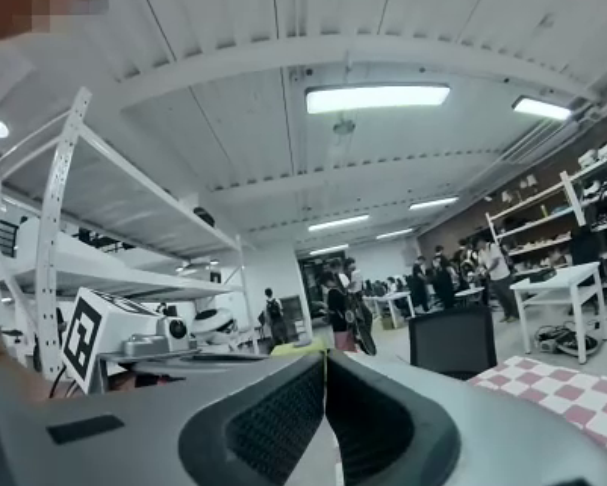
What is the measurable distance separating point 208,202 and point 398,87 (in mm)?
2592

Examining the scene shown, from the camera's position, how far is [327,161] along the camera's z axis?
2887 mm

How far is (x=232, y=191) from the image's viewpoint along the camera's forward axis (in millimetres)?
3129

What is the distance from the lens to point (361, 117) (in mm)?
2189

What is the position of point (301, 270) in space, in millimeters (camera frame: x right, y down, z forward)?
(-36, 582, 4859)

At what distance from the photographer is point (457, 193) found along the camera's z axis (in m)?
4.132

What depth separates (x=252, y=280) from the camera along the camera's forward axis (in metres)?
4.795

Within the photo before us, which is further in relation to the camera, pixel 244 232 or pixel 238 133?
pixel 244 232

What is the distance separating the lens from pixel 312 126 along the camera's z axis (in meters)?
2.226

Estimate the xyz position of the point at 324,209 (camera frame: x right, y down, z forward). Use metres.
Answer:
(0.402, -0.639, 4.335)

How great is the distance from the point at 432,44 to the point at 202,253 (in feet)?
9.053

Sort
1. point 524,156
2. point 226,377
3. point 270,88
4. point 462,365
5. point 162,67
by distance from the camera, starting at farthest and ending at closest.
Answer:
point 524,156 > point 270,88 > point 162,67 > point 462,365 > point 226,377

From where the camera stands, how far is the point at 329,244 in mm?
4751

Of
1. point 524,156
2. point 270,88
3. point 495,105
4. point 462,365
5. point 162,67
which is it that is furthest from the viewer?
point 524,156

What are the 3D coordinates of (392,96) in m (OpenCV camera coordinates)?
(0.665, -1.130, 1.490)

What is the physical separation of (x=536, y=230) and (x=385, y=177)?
3.161m

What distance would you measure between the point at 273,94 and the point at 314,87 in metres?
0.512

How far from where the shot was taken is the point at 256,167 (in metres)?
2.767

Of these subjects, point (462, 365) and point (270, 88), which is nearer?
point (462, 365)

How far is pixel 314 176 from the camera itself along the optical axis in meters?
3.169

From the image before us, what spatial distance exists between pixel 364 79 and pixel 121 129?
2.036 meters

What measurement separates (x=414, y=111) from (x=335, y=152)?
1065mm

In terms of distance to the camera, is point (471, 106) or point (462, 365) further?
point (471, 106)
